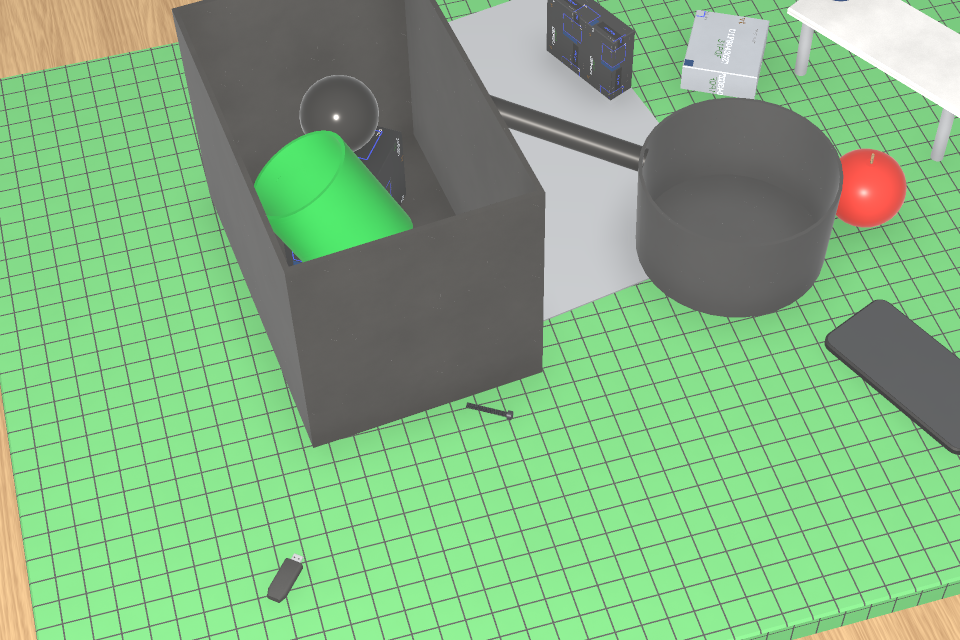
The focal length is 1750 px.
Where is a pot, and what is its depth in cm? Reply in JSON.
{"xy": [720, 196], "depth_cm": 156.6}
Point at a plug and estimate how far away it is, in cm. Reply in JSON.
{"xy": [285, 578], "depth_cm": 133.0}
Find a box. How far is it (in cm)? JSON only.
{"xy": [591, 44], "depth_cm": 162.2}
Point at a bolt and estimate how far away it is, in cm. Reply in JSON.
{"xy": [491, 410], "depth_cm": 142.6}
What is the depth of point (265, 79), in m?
1.502
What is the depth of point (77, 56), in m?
2.610
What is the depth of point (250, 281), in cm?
147.9
